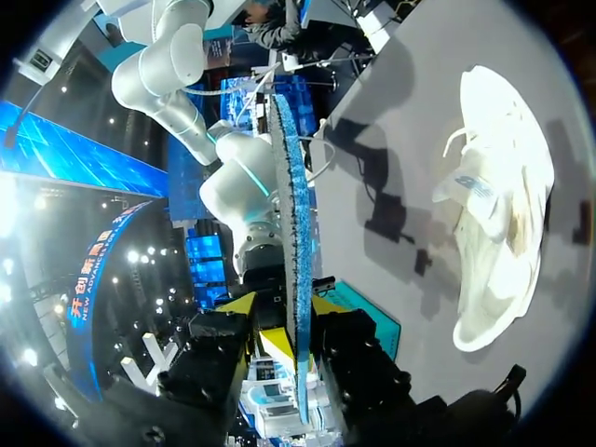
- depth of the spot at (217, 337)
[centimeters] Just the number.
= 7.6
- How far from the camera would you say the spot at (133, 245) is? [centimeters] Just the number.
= 377.1
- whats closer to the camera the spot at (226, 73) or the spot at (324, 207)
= spot at (324, 207)
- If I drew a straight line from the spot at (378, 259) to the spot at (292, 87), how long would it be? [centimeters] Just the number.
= 266.0
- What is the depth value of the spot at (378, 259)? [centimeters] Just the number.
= 45.5
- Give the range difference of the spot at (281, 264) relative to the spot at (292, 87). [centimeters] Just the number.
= -202.2
